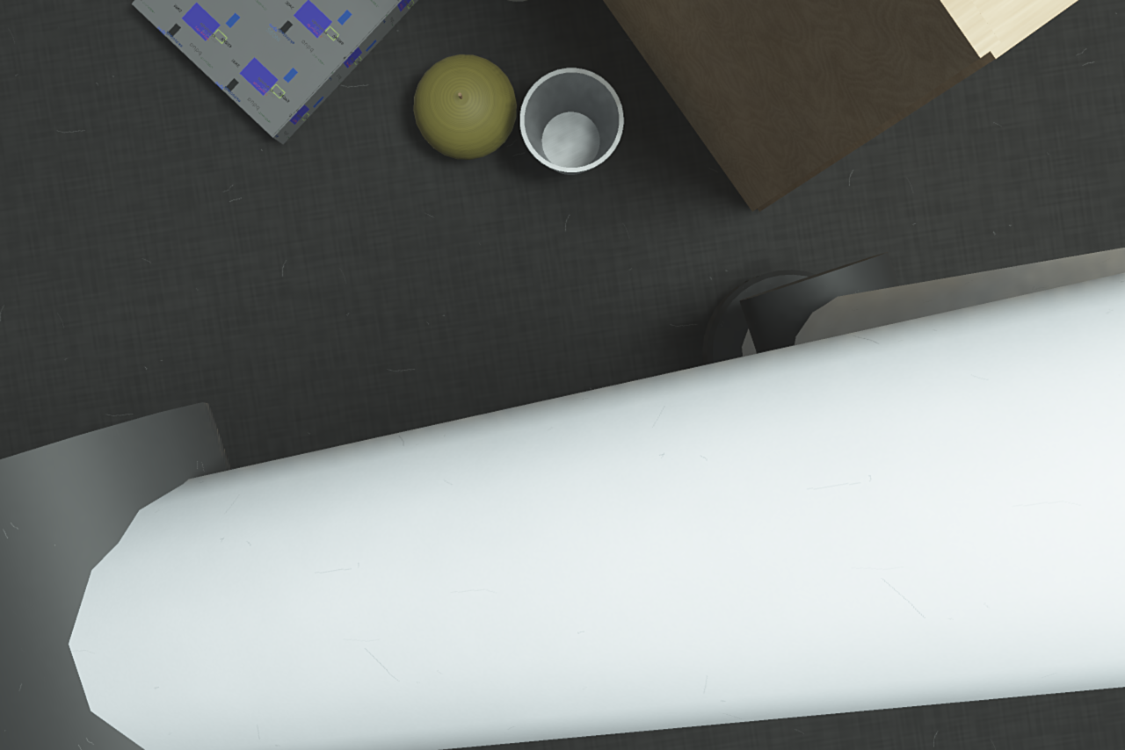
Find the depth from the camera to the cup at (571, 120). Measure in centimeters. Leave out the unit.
89.7
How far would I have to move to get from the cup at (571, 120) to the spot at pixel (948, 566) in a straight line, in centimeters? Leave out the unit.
74.7
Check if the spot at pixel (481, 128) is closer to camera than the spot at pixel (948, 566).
no
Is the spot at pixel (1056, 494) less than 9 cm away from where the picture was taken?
no
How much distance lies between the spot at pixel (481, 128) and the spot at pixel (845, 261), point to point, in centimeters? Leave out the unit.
30.9
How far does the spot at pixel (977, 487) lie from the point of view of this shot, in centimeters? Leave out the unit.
18.9
